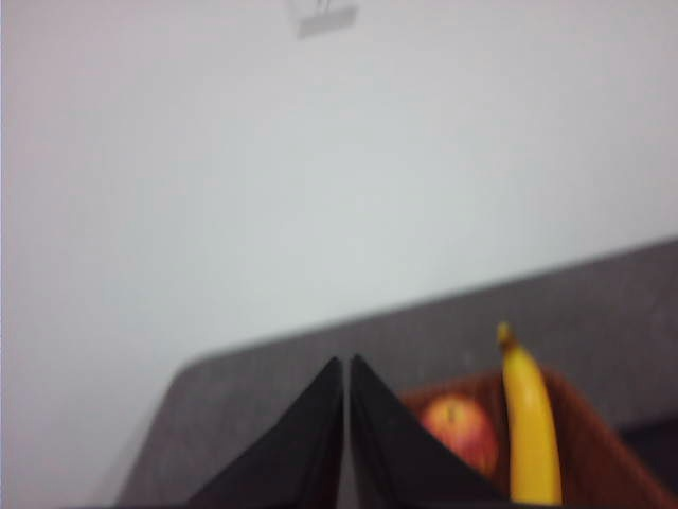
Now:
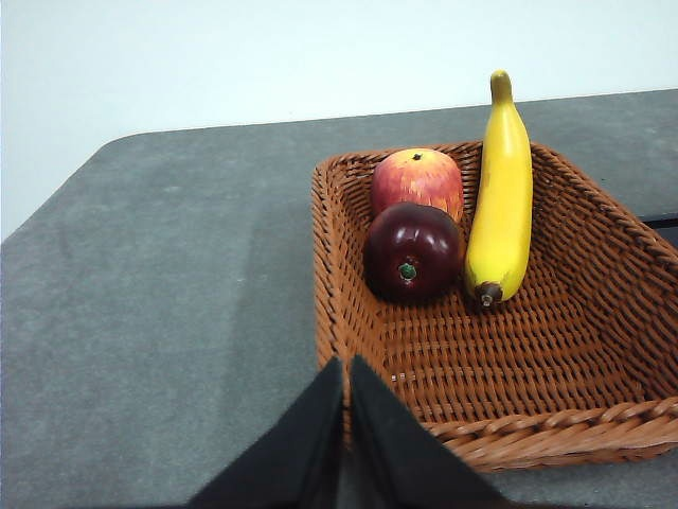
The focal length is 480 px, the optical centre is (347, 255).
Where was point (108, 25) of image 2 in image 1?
[173, 279]
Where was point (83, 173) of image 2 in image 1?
[163, 414]
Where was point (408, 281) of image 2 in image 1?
out of view
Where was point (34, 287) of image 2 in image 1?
out of view
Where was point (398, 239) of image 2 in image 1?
out of view
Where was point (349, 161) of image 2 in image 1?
hidden
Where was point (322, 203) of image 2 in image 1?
hidden
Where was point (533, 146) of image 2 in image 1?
[546, 376]
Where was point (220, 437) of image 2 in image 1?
out of view
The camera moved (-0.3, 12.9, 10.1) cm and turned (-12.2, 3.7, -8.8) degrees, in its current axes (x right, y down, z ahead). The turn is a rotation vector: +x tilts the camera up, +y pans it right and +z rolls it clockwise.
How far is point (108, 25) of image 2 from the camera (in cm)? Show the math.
In image 1: (173, 279)
Lens distortion: small
With the camera's turn undone = (173, 279) rotated by (12.2, -3.7, 8.8) degrees = (140, 145)
Parallax in y = 145 - 25 = 120 px
Pixels from centre = 145 - 255 = -110 px
Depth = (focal length * move down - pixels from centre * move ahead) / parallax = (480 * 12.9 - (-110) * 10.1) / 120 = (6192 - (-1111)) / 120 = 7303 / 120 = 60.9 cm
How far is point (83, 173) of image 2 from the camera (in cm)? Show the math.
In image 1: (163, 414)
Lens distortion: small
With the camera's turn undone = (163, 414) rotated by (12.2, -3.7, 8.8) degrees = (120, 278)
Parallax in y = 278 - 173 = 105 px
Pixels from centre = 278 - 255 = 23 px
Depth = (focal length * move down - pixels from centre * move ahead) / parallax = (480 * 12.9 - 23 * 10.1) / 105 = (6192 - 232.3) / 105 = 5959.7 / 105 = 56.8 cm
